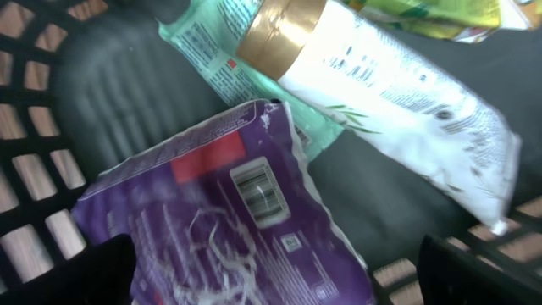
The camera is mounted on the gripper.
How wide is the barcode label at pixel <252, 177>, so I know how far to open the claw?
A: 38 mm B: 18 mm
B
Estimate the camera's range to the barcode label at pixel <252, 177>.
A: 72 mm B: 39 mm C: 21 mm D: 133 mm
D
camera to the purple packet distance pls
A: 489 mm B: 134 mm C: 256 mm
B
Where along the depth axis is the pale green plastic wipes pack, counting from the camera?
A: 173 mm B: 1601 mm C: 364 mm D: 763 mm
A
